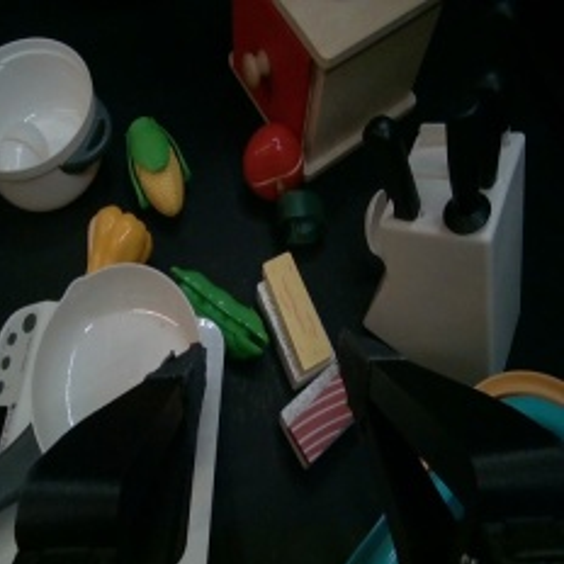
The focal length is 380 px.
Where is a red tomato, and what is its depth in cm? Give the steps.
Position in the image: (271, 159)
Edges: (244, 160), (300, 160)
Apparent size = 300 - 244 = 56 px
Physical size ≈ 4.9 cm
Distance = focal length × physical size / apparent size = 380 × 4.9 / 56 = 33.3 cm
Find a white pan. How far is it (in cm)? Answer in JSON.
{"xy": [108, 353], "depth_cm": 26.7}
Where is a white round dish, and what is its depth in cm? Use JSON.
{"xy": [27, 110], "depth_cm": 36.1}
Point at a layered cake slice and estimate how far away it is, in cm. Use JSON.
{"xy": [307, 341], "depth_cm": 29.0}
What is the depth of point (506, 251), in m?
0.235
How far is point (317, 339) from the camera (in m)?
0.291
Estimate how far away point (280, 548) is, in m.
0.264
